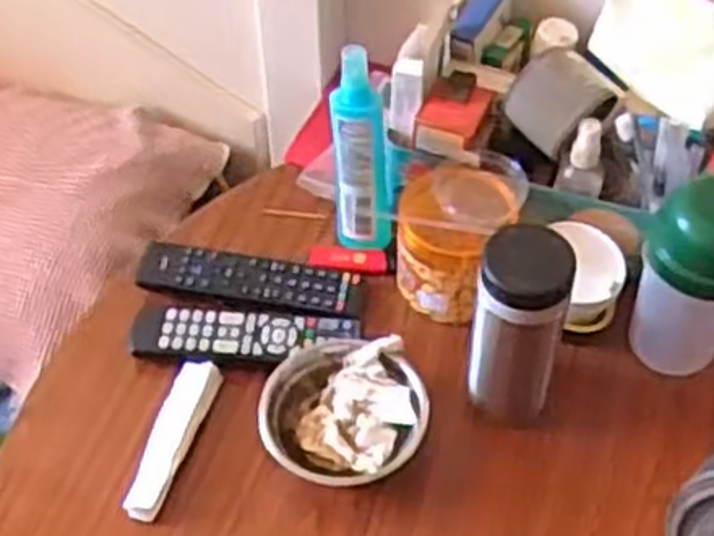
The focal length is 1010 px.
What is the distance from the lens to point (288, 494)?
74.9 centimetres

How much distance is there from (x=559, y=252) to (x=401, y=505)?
0.223 metres

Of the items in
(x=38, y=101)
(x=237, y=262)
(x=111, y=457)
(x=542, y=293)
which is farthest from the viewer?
(x=38, y=101)

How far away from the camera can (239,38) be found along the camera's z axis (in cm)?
103.0

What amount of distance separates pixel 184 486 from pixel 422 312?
0.241 meters

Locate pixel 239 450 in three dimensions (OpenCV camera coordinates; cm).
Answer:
(-8.9, 13.8, 76.7)

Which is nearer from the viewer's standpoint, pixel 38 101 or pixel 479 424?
pixel 479 424

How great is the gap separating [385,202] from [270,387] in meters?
0.197

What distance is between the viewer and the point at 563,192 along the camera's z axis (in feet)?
2.786

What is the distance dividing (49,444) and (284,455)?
182mm

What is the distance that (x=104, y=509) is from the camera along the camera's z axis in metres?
0.750

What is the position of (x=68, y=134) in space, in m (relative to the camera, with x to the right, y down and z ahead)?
(-0.315, -0.147, 1.119)

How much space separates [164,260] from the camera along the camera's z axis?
85.0cm

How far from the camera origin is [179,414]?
0.784m

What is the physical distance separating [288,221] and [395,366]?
0.204 m

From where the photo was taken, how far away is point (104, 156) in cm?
107.7

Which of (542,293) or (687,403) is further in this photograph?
(687,403)

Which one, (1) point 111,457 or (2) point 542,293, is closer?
(2) point 542,293

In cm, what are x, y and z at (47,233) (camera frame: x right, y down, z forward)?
(-31.6, -3.6, 104.6)

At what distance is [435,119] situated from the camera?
2.749ft

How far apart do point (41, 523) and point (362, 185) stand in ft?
1.170

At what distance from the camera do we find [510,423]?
2.549 feet

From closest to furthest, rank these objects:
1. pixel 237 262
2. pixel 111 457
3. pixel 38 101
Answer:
1. pixel 111 457
2. pixel 237 262
3. pixel 38 101
